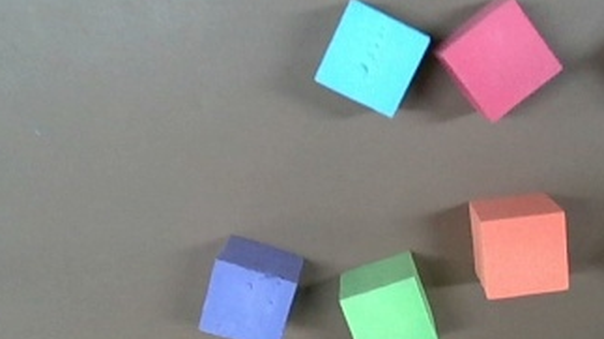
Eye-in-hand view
### I'd like to know the width of the pink block at (496, 57). (in centimetres) Return JSON.
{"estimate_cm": 6.1}

### Set the gripper width for the blue block at (373, 57): how wide is it? (in centimetres) Return JSON.
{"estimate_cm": 5.7}

### Can I get the width of the orange block at (522, 259)? (in centimetres) Return JSON.
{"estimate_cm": 6.6}

### Tell me how far into the scene the pink block at (496, 57) sits, measured from the camera. (in centimetres) Return JSON.
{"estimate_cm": 48.7}

